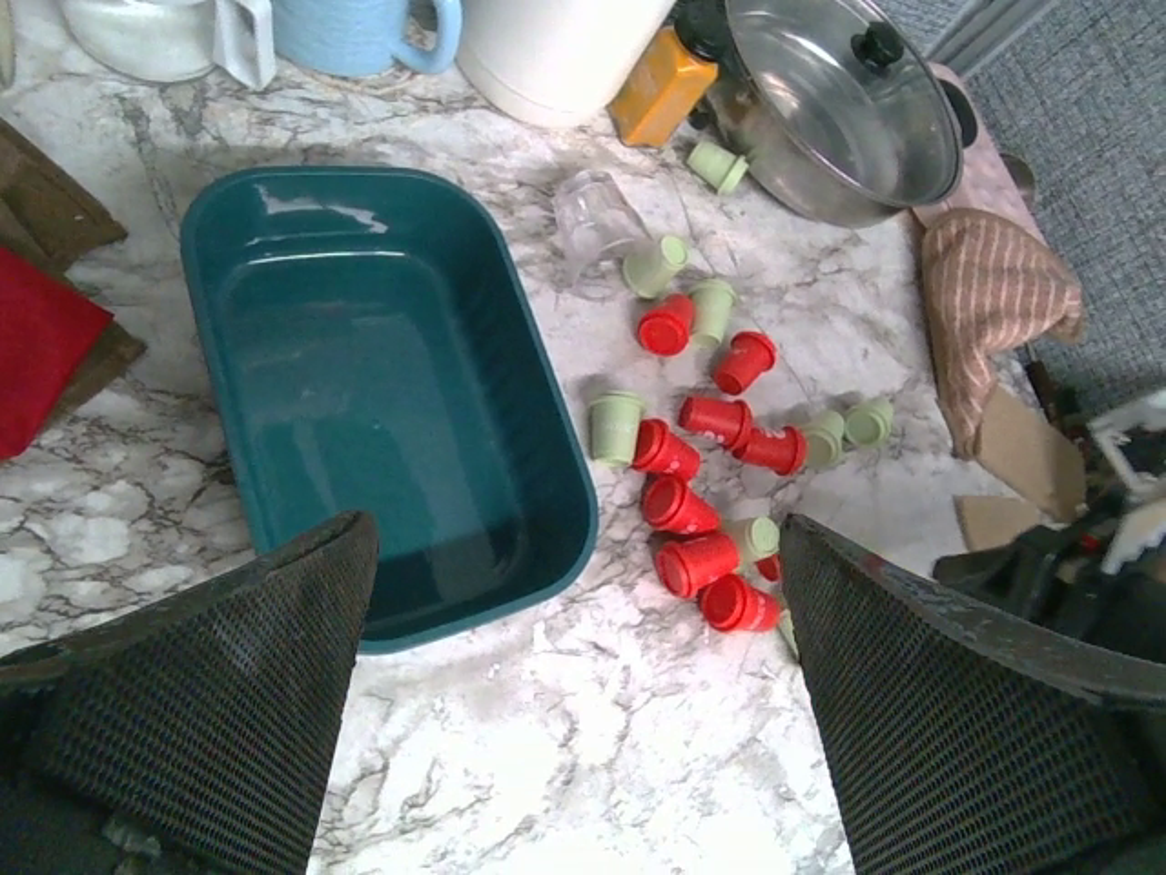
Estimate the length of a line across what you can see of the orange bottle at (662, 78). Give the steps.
Real size ≈ 5.1 cm
Edges: (640, 61), (694, 103)
Size in the image = √((694 − 640)² + (103 − 61)²) = 68 px
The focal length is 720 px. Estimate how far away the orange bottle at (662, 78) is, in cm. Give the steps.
Distance from the camera = focal length × real size ÷ size in the image = 720 × 5.1 ÷ 68 = 54.0 cm
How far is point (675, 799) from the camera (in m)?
0.402
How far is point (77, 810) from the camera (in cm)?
6.7
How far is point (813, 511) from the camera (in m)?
0.530
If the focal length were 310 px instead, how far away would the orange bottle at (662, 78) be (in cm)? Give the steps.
Distance from the camera = focal length × real size ÷ size in the image = 310 × 5.1 ÷ 68 = 23.2 cm
